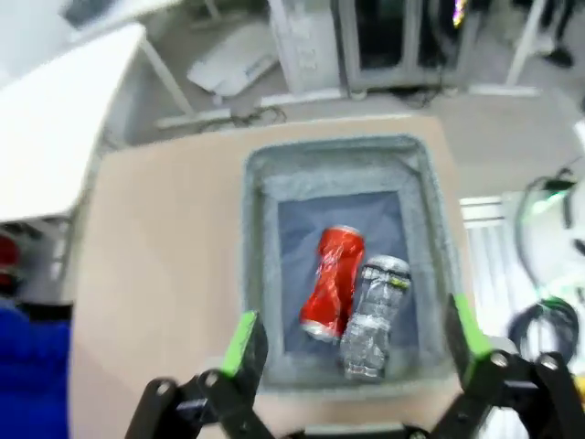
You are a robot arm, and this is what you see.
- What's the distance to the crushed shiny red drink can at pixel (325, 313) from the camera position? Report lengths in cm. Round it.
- 35 cm
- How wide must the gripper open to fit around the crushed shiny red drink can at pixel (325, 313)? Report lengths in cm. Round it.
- 4 cm
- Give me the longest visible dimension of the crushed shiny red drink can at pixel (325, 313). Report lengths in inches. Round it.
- 5 in
